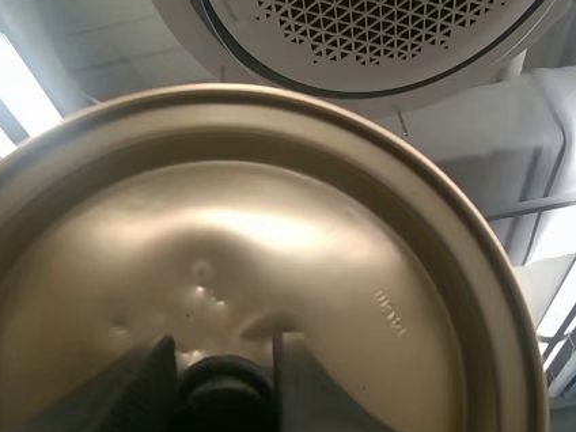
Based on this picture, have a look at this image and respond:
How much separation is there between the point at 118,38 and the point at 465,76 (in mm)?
1434

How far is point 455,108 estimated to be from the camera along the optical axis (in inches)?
72.58

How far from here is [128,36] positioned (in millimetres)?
2127

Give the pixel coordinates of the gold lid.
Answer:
(201, 309)

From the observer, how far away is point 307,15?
3.590 ft

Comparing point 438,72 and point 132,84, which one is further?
point 132,84

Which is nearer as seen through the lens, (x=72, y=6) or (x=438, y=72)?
(x=438, y=72)

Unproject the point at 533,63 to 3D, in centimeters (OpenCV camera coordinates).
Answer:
(90.2, -56.2, 195.2)

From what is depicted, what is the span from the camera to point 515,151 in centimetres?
176.9

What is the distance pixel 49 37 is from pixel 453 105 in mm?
1554

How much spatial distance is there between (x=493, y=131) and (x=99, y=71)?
5.200 feet

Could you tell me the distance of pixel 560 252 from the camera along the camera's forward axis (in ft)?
7.821

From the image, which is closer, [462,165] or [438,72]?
[438,72]

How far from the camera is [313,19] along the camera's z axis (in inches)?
43.51

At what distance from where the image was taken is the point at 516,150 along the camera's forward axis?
1.771 metres

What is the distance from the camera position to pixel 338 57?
1194 millimetres

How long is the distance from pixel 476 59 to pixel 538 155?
705mm

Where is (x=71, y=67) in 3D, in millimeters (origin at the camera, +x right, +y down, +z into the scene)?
(-895, -614, 2207)
